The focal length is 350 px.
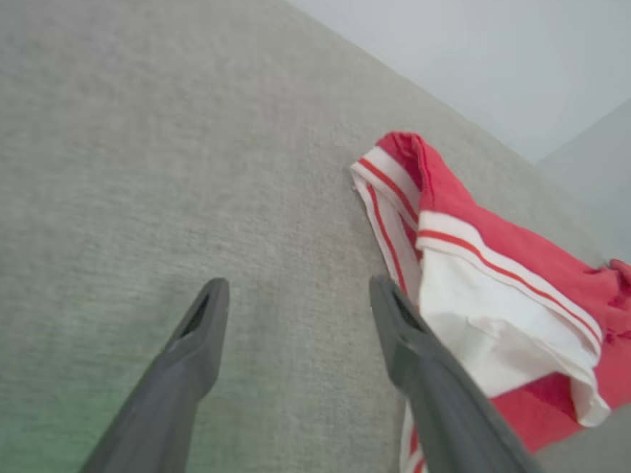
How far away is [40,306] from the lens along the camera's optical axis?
104mm

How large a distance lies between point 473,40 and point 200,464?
64.6cm

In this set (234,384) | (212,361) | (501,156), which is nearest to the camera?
(212,361)

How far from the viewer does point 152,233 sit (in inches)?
5.17

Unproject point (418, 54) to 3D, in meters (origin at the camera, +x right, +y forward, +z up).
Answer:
(0.162, 0.565, 0.291)

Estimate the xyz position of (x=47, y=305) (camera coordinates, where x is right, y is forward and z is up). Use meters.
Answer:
(-0.082, 0.105, -0.021)

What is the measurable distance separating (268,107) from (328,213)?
0.07 meters

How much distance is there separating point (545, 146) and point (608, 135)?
13.1 cm

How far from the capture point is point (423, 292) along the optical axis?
0.15m

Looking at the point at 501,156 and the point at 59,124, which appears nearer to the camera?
the point at 59,124

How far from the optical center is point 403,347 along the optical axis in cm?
8.0

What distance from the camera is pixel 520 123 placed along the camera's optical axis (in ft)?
2.31

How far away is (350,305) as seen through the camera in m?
0.17

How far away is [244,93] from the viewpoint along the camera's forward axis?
0.647 ft

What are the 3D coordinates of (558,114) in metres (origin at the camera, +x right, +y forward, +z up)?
(0.469, 0.695, 0.237)

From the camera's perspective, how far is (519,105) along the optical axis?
667mm

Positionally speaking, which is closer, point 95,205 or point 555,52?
point 95,205

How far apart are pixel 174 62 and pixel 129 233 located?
10.6 cm

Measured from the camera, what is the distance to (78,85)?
0.475 ft

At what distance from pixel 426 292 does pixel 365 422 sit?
5.9 centimetres

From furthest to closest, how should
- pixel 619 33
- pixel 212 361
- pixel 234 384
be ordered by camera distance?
pixel 619 33, pixel 234 384, pixel 212 361

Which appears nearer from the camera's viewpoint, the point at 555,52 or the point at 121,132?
the point at 121,132

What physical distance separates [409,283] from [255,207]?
8.4 centimetres
